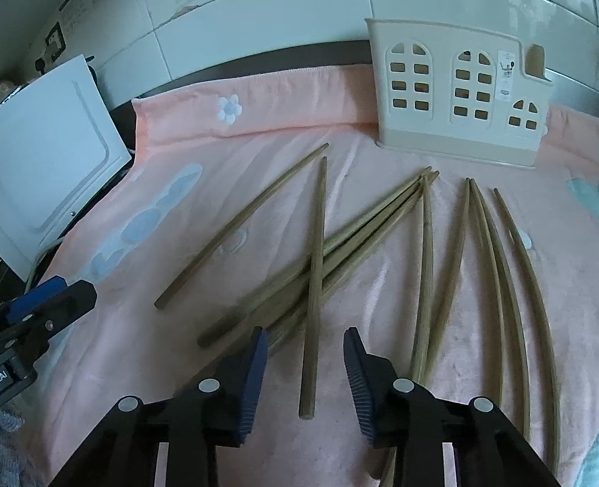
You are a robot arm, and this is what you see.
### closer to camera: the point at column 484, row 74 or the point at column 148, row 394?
The point at column 148, row 394.

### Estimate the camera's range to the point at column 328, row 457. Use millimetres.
96 mm.

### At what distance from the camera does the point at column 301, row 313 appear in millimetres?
154 mm.

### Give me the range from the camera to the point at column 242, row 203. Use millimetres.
245 mm.

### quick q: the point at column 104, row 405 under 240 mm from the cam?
Yes.

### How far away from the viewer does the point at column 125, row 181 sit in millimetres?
374 mm.

